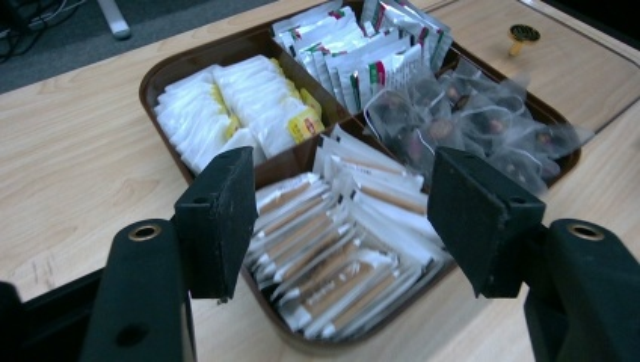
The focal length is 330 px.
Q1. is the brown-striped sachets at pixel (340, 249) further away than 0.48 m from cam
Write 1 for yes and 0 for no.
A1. 0

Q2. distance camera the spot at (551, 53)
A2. 0.389 m.

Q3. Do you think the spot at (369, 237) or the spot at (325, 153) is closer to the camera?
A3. The spot at (369, 237).

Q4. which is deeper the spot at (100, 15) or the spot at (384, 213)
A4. The spot at (100, 15).

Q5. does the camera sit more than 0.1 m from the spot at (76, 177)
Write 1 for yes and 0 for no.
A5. 1

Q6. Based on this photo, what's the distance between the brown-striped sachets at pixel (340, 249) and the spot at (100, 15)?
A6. 1.823 m.

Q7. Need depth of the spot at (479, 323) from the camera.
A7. 0.222 m.

